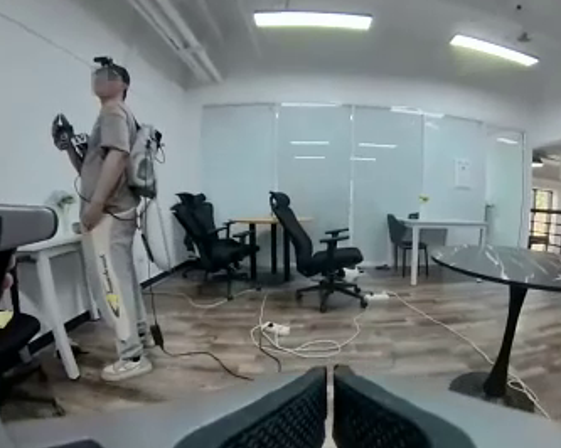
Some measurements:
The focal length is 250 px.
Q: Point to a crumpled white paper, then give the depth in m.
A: I don't see any crumpled white paper in this image.
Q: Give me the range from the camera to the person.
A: 1.25 m.
